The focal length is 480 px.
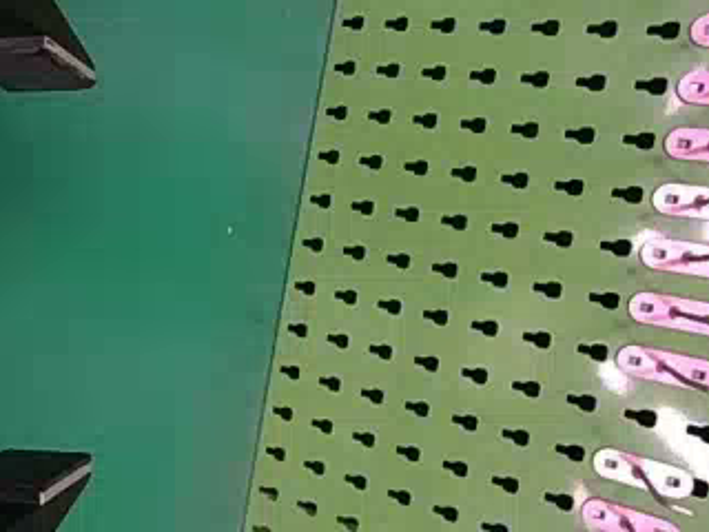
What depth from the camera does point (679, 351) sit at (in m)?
0.47

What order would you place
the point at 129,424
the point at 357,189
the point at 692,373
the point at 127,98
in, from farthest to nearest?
the point at 357,189 → the point at 692,373 → the point at 129,424 → the point at 127,98

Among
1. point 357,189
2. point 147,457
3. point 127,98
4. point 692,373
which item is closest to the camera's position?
point 127,98

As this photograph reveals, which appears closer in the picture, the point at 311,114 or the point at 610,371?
the point at 610,371

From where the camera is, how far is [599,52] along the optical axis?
491mm

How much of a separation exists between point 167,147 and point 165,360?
17.3cm

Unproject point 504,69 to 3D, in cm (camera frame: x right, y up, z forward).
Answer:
(15.8, 20.8, 51.7)

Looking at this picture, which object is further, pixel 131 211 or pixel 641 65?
pixel 641 65

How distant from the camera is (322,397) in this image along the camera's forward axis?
0.58 metres

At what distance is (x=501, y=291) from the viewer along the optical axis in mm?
516

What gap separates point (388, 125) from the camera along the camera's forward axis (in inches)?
21.78

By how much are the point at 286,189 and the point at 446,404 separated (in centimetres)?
30.0

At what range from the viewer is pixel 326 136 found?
1.889 ft

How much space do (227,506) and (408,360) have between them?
277 mm

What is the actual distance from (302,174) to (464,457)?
1.223 feet

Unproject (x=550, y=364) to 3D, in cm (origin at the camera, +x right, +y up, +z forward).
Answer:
(20.1, -10.2, 50.2)

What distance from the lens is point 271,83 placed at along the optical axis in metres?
0.47

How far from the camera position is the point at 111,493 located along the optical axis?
0.35 metres

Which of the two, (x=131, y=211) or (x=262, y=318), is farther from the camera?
(x=262, y=318)

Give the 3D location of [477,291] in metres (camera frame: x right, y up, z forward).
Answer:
(0.132, -0.028, 0.524)

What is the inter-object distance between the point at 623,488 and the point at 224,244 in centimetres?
45.9

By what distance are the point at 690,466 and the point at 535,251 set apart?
0.812 feet

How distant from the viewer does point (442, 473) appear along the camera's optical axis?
53.5cm
